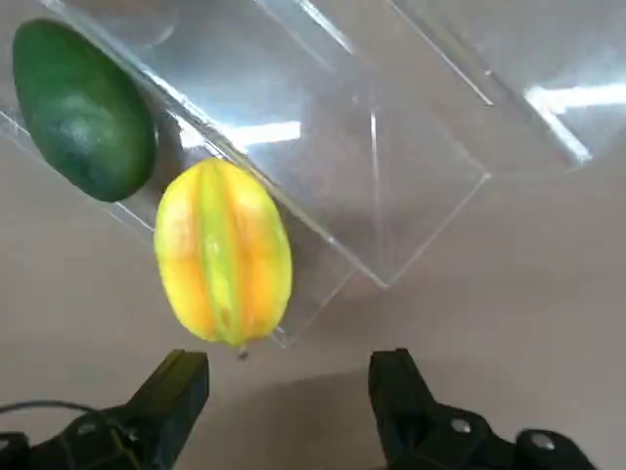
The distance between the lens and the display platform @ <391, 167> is 27.9 centimeters.
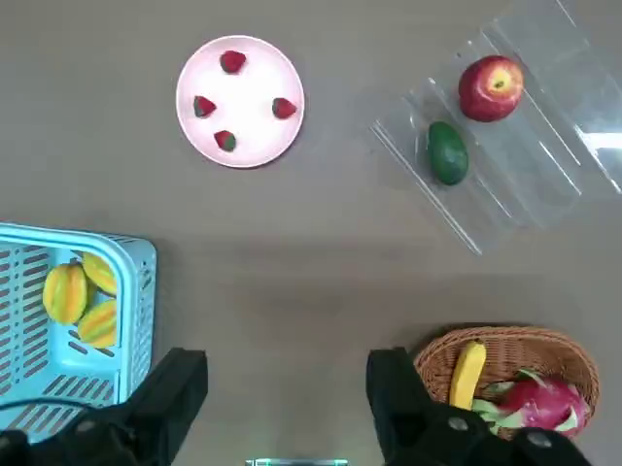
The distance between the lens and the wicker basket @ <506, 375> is 69.0 centimeters.
